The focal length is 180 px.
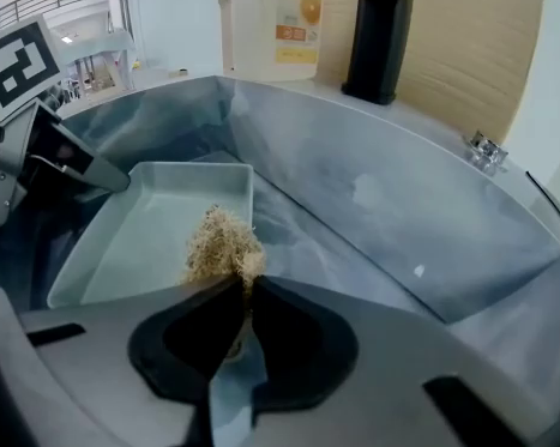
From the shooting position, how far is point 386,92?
0.126m

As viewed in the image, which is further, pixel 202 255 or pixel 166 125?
pixel 166 125

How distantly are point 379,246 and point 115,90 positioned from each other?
133.9 cm

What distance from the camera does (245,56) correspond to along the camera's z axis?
0.146 meters

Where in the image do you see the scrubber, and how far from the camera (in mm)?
(222, 241), 120 mm

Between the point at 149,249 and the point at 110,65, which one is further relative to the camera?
the point at 110,65

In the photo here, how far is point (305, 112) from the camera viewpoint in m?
0.144

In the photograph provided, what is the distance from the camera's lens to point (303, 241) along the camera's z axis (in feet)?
0.658

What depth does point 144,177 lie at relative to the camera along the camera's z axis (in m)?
0.196

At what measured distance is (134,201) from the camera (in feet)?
0.612

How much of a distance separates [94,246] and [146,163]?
0.125 meters

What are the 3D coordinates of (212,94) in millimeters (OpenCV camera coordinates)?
(-99, -196, 216)

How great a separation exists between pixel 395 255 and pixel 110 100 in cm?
35.7

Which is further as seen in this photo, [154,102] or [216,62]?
[216,62]

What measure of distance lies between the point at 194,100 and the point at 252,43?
0.410 feet

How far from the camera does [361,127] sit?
0.119 m

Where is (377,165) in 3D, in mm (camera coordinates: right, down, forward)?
(76, -42, 129)

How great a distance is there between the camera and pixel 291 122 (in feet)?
0.530
